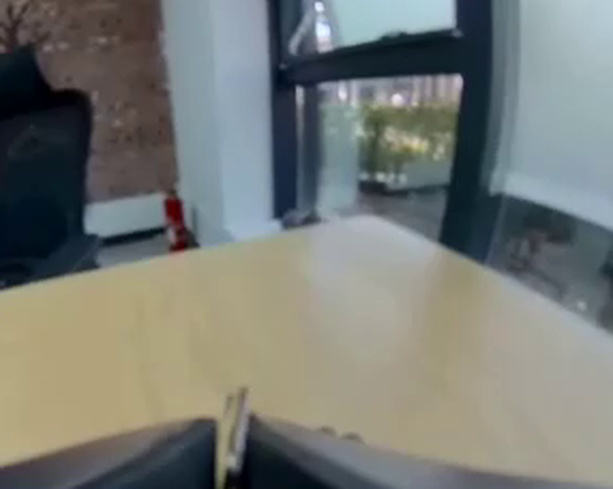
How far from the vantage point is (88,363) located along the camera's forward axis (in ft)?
0.71

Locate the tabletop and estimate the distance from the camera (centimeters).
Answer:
(391, 335), 28.1 centimeters

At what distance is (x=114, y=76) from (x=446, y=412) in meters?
2.58

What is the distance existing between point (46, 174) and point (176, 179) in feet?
6.00

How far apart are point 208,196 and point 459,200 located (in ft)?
4.16

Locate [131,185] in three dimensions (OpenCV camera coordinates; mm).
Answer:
(-1322, -475, 2221)

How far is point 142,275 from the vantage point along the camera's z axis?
1.185 feet

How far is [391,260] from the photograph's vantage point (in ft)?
1.36

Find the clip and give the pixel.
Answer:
(234, 468)

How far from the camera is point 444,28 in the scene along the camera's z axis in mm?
680

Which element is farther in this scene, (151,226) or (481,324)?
(151,226)

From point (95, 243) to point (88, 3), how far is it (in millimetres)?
2259

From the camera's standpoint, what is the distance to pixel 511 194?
746 millimetres

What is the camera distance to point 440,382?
0.23m

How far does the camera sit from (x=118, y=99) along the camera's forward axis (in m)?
1.97

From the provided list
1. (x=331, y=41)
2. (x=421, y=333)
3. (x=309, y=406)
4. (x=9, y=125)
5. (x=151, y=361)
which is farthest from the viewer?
(x=331, y=41)

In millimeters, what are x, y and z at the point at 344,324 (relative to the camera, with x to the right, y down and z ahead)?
(35, 72, 292)

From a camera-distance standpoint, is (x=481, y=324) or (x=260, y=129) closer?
(x=481, y=324)

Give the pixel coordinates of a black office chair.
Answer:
(16,172)

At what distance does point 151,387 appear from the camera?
0.21 m
